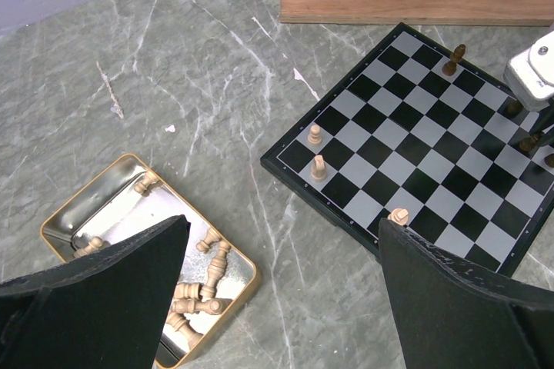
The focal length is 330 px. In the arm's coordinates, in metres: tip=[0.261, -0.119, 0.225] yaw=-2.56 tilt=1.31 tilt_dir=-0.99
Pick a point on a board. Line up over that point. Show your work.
Board: pixel (419, 150)
Going straight down, the gripper lands at: (289, 287)
Offset right in the image ≈ 0.147 m
Offset up in the image ≈ 0.151 m
Image right, in the arm's axes = (cos(yaw), sin(yaw)) = (cos(-2.56), sin(-2.56)) = (-0.836, -0.549)
Image up, in the arm's axes = (-sin(yaw), cos(yaw)) = (0.549, -0.836)
Move = offset right × image right + offset up × image up = 0.147 × (-0.836, -0.549) + 0.151 × (0.549, -0.836) = (-0.040, -0.207) m
Target = tip + move = (0.261, -0.119) + (-0.040, -0.207) = (0.221, -0.326) m
Distance to move = √((-0.040)² + (-0.207)²) = 0.211 m
Lined up already (within 0.02 m)? 0.211 ≥ 0.02, so no
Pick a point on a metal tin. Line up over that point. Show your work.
Metal tin: pixel (107, 213)
Going straight down, the gripper lands at: (289, 287)
Offset right in the image ≈ -0.205 m
Offset up in the image ≈ 0.075 m
Image right, in the arm's axes = (cos(yaw), sin(yaw)) = (cos(-2.56), sin(-2.56)) = (-0.836, -0.549)
Image up, in the arm's axes = (-sin(yaw), cos(yaw)) = (0.549, -0.836)
Move = offset right × image right + offset up × image up = -0.205 × (-0.836, -0.549) + 0.075 × (0.549, -0.836) = (0.213, 0.050) m
Target = tip + move = (0.261, -0.119) + (0.213, 0.050) = (0.474, -0.069) m
Distance to move = √(0.213² + 0.050²) = 0.219 m
Lined up already (within 0.02 m)? 0.219 ≥ 0.02, so no
